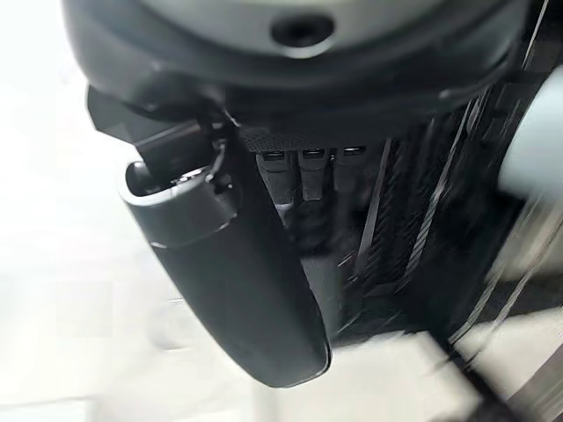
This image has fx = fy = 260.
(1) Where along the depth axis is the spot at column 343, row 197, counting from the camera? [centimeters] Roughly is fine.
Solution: 27
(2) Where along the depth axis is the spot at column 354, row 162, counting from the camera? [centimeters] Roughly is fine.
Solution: 13
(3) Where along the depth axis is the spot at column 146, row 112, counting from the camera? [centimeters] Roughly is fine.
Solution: 5
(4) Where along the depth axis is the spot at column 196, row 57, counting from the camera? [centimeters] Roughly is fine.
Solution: 5
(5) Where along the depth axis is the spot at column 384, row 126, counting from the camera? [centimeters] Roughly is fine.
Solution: 6
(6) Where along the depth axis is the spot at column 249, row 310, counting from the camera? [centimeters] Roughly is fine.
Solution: 7
